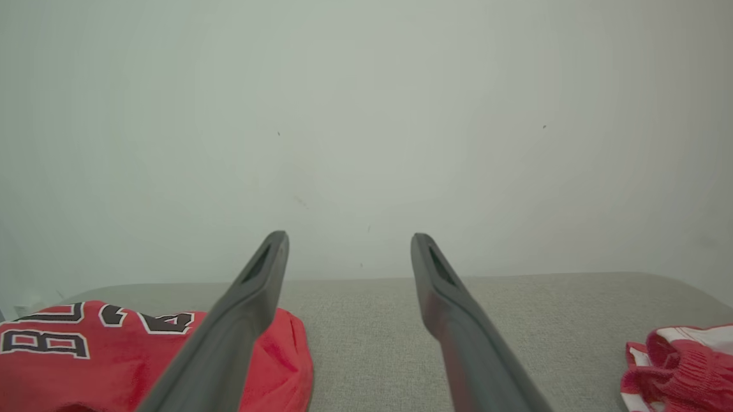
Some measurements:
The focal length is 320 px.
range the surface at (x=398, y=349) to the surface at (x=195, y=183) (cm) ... 63.9
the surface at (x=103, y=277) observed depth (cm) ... 85.4
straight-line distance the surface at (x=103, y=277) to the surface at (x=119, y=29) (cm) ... 66.8
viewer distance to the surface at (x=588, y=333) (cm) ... 31.6
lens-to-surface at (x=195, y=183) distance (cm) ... 73.1
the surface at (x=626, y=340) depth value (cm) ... 30.1
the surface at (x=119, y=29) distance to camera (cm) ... 64.9
